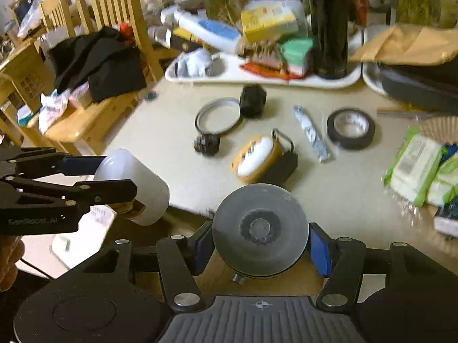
Prompt: Using a depth slice that isolates whichever of the black tape roll at pixel (349, 115) and the grey disc at pixel (259, 226) is nearer, would the slice exclude the grey disc at pixel (259, 226)?
Response: no

Prompt: With x set to the grey disc at pixel (259, 226)'s center column, would img[:, x:] contain the black tape roll at pixel (349, 115)'s center?
Response: yes

Prompt: If I nudge the black tape roll at pixel (349, 115) away from the grey disc at pixel (259, 226), which way does it travel in the photo, left or right?
Response: right

Prompt: Scanning sideways across the image, starting from which edge, right or left, would the white-lidded jar at pixel (119, 165) turn up later?
Response: right

Prompt: Turn the image a quarter turn counterclockwise. Which of the white-lidded jar at pixel (119, 165) or the grey disc at pixel (259, 226) would then be further left?
Response: the white-lidded jar

Prompt: By the rule that equal-sized things look smaller with distance, which of two equal-sized objects at these positions would seem smallest, the white-lidded jar at pixel (119, 165) or the black tape roll at pixel (349, 115)?
Response: the black tape roll

